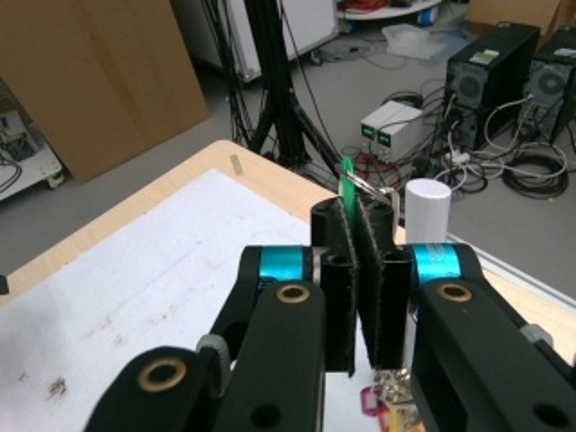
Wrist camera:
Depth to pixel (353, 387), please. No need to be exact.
Around 0.4 m
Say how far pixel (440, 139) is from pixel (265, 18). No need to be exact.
Around 0.8 m
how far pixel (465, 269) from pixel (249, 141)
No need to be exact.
Around 1.4 m
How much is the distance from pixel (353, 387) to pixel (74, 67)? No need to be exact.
Around 1.8 m
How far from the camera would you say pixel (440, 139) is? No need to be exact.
Around 1.6 m
